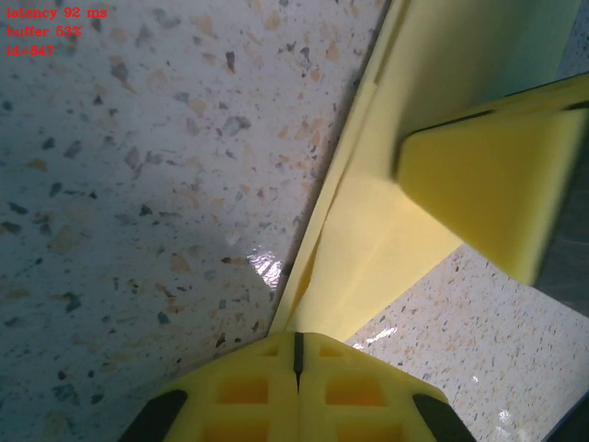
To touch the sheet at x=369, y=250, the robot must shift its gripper 2.0 centimeters right, 1.9 centimeters up and 2.0 centimeters forward.
